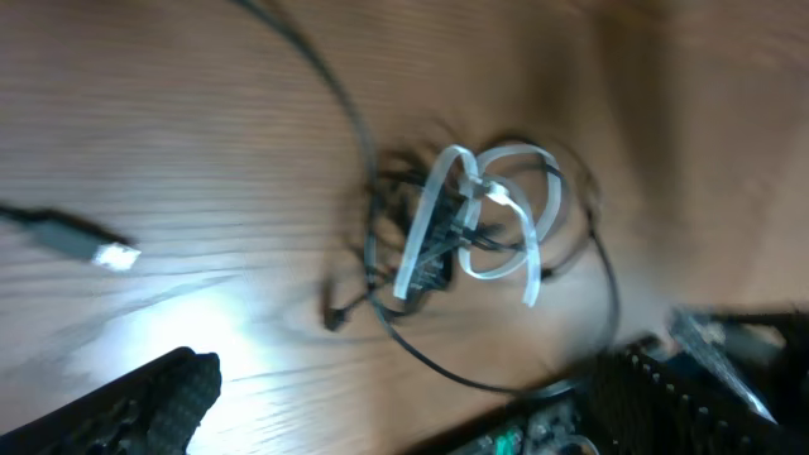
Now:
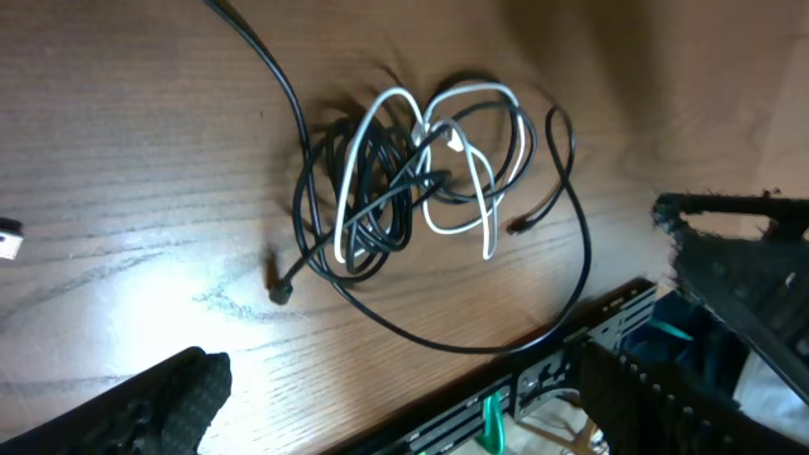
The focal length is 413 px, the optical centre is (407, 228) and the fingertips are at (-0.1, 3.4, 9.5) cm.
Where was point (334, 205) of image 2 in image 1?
[392, 243]
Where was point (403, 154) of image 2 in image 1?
[453, 203]
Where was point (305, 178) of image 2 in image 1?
[369, 217]
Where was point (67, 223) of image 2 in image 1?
[168, 242]
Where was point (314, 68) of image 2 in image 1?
[386, 123]
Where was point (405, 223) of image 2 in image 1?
[448, 265]
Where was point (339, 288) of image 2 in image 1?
[383, 320]
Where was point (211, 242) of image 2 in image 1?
[279, 268]
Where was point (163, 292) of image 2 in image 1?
[232, 311]
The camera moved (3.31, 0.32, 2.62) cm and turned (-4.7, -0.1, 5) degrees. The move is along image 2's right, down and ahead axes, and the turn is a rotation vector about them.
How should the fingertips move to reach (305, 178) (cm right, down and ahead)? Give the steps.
Match in image 1: (369, 217)
Lens distortion: small
Without the rotation = (369, 217) rotated by (4.7, 0.1, -5) degrees = (367, 186)
Disparity in x = 367 - 305 = 62 px
Pixels from centre = 367 - 407 = -40 px
Depth = (focal length * move right - pixels from centre * move ahead) / disparity = (413 * 3.31 - (-40) * 2.62) / 62 = (1367.03 - (-104.8)) / 62 = 1471.83 / 62 = 23.7 cm
Right of the camera = (x - centre x) * depth / focal length = (305 - 407) * 23.7 / 413 = -5.9 cm
Down from the camera = (y - centre y) * depth / focal length = (178 - 228) * 23.7 / 413 = -2.9 cm
Offset = (right, down, depth) - fingertips = (-5.9, -2.9, 23.7) - (-0.1, 3.4, 9.5) = (-5.8, -6.3, 14.2) cm
Between the fingers? no
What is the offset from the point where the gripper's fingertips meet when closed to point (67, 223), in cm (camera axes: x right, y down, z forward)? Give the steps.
Match in image 1: (168, 242)
Lens distortion: small
Without the rotation = (168, 242) rotated by (4.7, 0.1, -5) degrees = (170, 229)
Disparity in x = 170 - 67 = 103 px
Pixels from centre = 170 - 407 = -237 px
Depth = (focal length * move right - pixels from centre * move ahead) / disparity = (413 * 3.31 - (-237) * 2.62) / 103 = (1367.03 - (-620.94)) / 103 = 1987.97 / 103 = 19.3 cm
Right of the camera ≈ -16.1 cm
Down from the camera ≈ -0.2 cm
Offset = (right, down, depth) - fingertips = (-16.1, -0.2, 19.3) - (-0.1, 3.4, 9.5) = (-16.0, -3.6, 9.8) cm
Between the fingers? no
